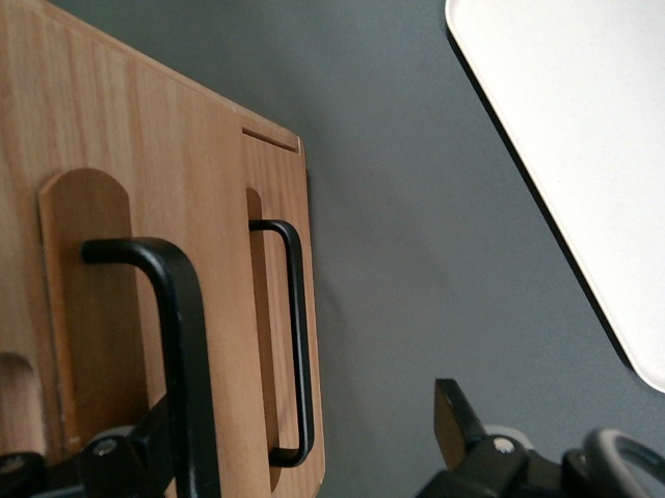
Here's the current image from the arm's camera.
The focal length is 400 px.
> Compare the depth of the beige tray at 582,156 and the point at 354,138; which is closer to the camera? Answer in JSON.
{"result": "beige tray at 582,156"}
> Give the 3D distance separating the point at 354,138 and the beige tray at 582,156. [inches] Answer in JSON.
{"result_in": 7.5}
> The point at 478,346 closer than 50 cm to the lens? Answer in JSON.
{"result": true}
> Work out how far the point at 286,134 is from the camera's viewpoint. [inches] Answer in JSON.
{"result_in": 13.4}
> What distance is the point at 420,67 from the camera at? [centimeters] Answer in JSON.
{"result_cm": 35.1}
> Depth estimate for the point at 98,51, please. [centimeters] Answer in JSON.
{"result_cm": 14.2}
